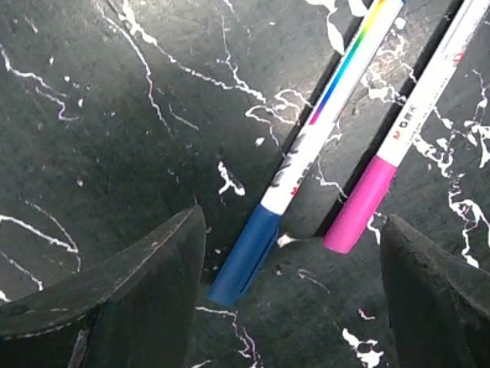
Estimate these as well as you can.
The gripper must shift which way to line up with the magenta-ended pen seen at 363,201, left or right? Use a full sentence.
With respect to the fingers, the magenta-ended pen is located on the right.
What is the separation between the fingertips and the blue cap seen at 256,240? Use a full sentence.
From the end effector fingertips to the blue cap seen at 256,240 it is 4.2cm.
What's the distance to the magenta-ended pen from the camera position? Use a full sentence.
The photo places the magenta-ended pen at a depth of 19.3cm.
